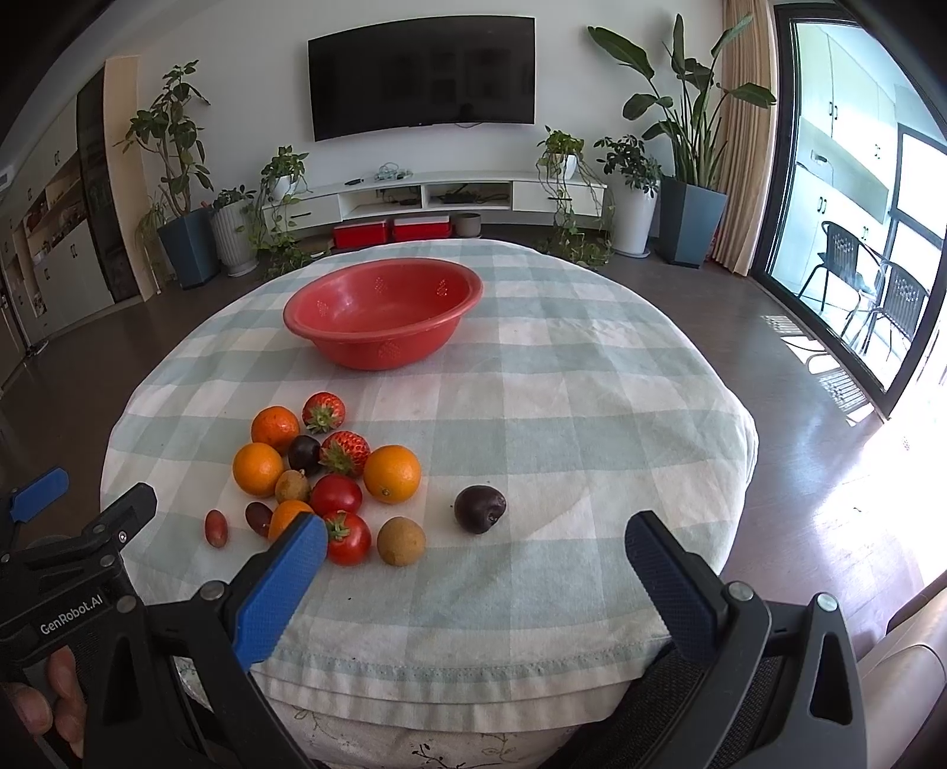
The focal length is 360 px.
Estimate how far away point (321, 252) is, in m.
1.96
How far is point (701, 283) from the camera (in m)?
1.73
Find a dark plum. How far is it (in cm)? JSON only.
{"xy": [480, 509], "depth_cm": 20.3}
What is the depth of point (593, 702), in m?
0.13
